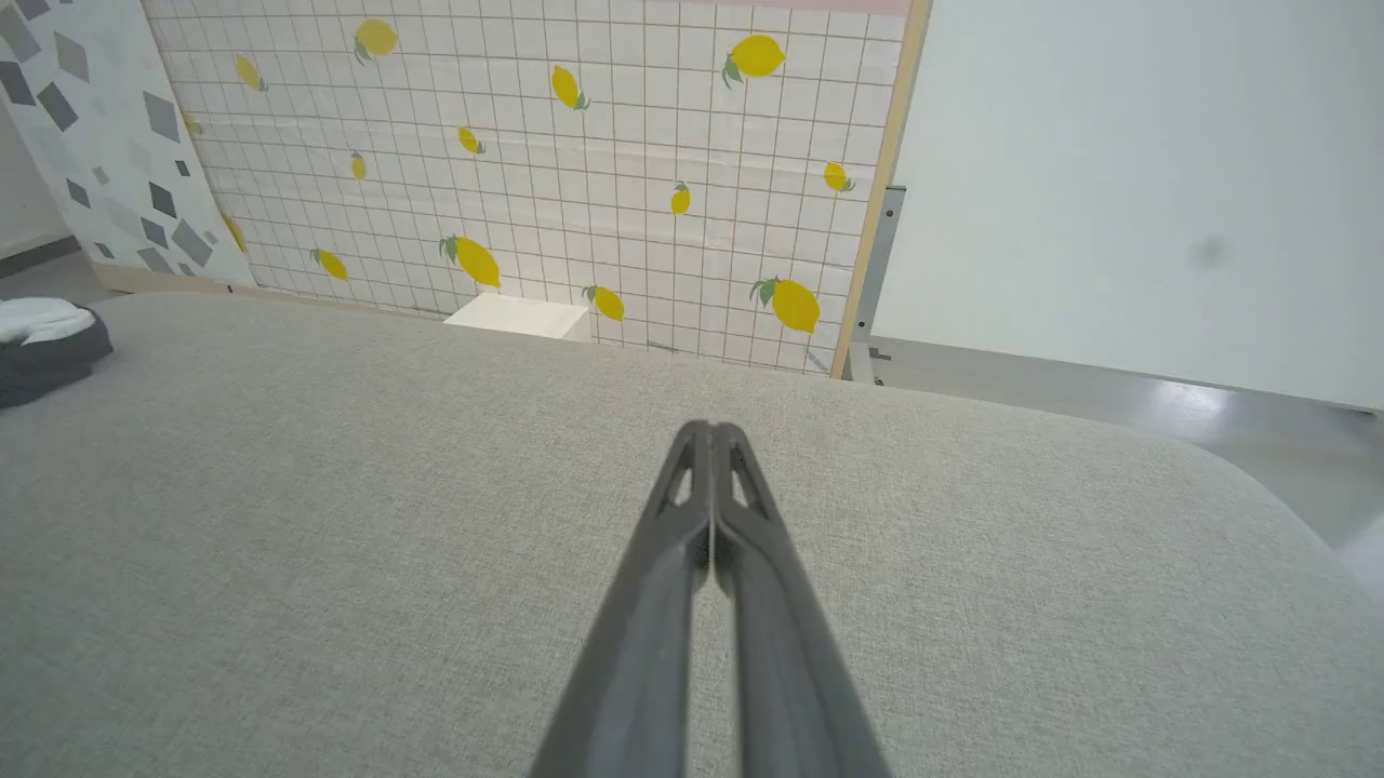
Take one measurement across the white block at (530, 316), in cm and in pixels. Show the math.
Physical size: about 23.9 cm
Edges: (463, 307), (588, 325)
Apparent size = sqrt((588 - 463)^2 + (325 - 307)^2) = 126 px
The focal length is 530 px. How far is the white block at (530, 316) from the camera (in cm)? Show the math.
Distance = focal length * physical size / apparent size = 530 * 23.9 / 126 = 100.5 cm
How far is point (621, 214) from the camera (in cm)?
89.4
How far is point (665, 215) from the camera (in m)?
0.879
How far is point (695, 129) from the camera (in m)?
0.797
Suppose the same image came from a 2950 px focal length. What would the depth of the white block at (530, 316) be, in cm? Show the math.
Distance = focal length * physical size / apparent size = 2950 * 23.9 / 126 = 559.6 cm
